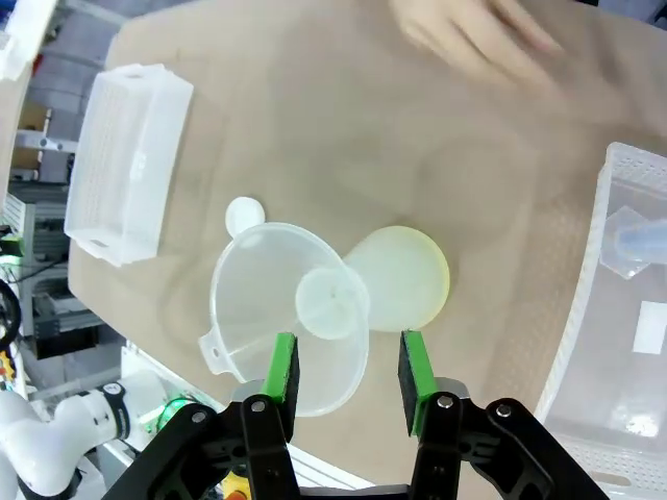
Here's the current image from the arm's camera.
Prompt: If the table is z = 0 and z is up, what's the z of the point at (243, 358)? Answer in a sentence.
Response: It's 208 mm up.

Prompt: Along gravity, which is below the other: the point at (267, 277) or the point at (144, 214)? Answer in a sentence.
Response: The point at (144, 214) is lower.

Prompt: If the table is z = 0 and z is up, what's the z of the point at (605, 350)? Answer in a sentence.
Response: It's 0 mm up.

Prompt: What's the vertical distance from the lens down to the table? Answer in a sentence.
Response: It's 372 mm up.

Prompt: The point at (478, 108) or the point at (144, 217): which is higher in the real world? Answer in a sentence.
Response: It's the point at (144, 217).

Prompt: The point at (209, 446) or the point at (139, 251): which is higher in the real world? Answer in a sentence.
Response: The point at (209, 446) is higher.

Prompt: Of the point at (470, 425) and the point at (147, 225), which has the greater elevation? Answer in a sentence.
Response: It's the point at (470, 425).

